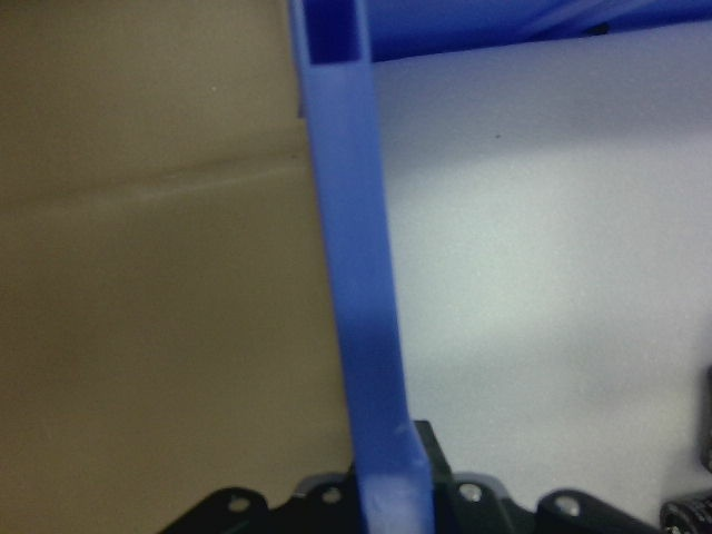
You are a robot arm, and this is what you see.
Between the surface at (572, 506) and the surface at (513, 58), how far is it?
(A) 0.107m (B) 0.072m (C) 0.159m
(C)

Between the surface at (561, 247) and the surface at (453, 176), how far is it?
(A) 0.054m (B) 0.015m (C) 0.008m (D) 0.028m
(A)

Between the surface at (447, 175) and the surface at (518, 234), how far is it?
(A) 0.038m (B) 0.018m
(A)

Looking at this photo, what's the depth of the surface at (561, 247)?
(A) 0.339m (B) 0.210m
(B)

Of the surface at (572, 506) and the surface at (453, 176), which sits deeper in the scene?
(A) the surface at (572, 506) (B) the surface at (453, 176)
(B)

